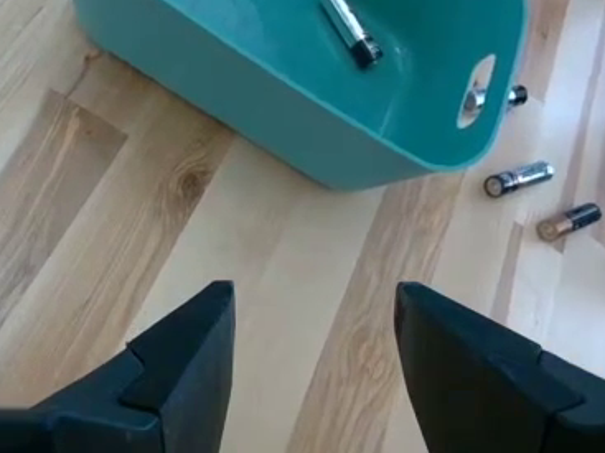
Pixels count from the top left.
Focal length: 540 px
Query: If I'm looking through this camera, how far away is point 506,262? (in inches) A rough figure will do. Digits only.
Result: 14
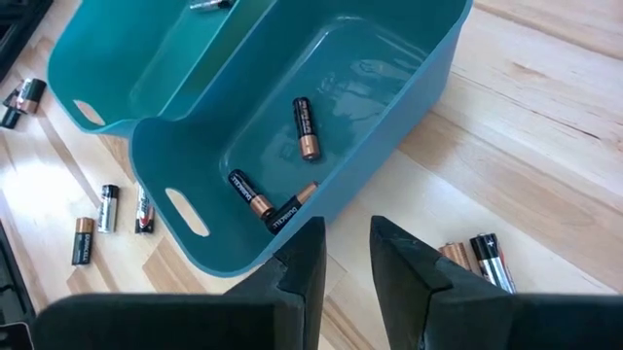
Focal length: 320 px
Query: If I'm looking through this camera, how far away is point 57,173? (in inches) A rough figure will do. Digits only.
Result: 15
